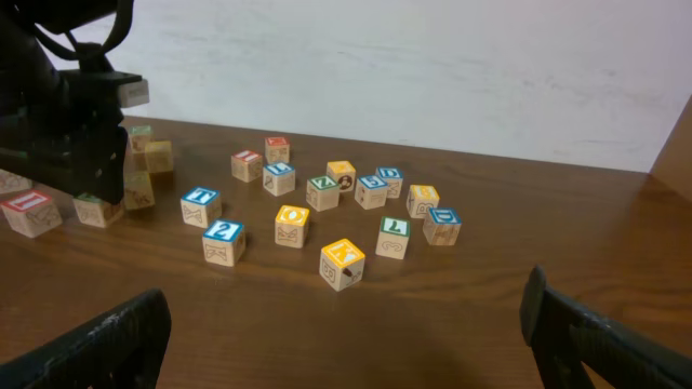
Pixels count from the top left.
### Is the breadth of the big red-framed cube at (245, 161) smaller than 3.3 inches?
yes

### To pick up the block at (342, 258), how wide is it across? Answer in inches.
1.8 inches

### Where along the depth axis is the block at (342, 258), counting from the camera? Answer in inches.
12.2 inches

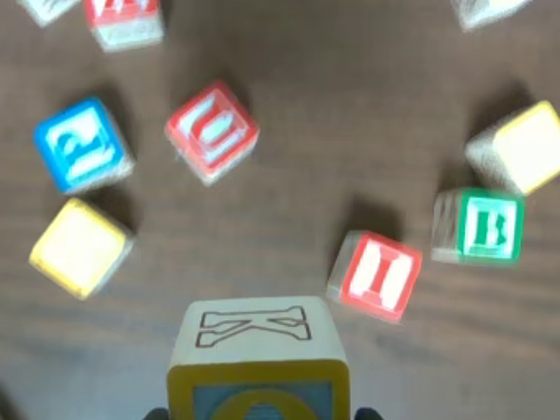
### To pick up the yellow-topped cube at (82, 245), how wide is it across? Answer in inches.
1.3 inches

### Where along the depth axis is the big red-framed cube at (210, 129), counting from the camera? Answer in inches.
9.1 inches

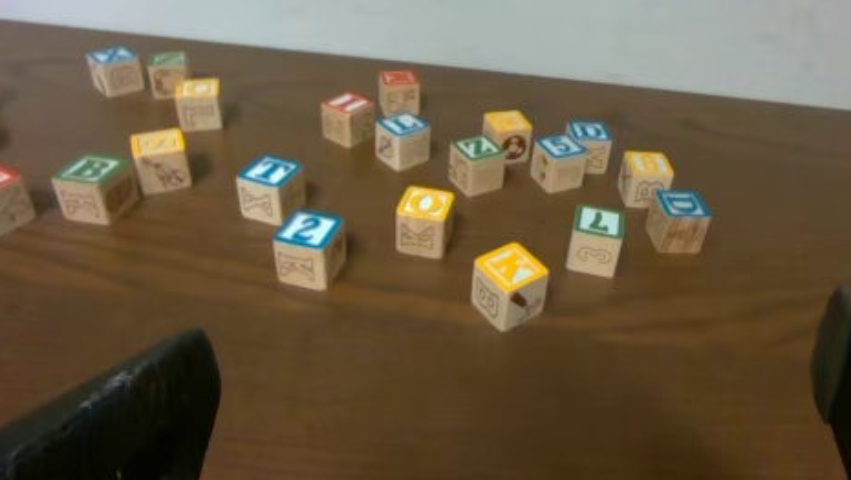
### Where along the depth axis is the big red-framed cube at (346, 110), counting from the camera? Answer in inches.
17.7 inches

